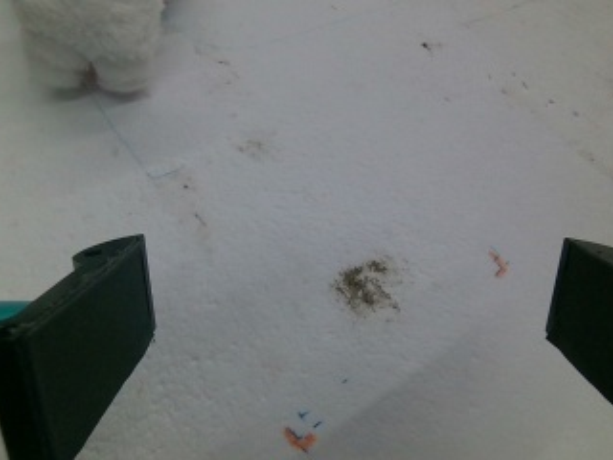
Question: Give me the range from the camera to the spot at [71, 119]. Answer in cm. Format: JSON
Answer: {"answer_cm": 16.8}

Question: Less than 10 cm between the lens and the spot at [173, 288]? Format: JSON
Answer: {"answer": false}

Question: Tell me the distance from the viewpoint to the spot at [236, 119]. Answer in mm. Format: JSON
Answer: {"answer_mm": 182}

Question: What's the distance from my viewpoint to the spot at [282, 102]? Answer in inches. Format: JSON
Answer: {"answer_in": 7.6}

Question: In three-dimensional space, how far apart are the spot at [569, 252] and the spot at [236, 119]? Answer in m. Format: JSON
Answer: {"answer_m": 0.138}

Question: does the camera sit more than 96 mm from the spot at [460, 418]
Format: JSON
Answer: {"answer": true}

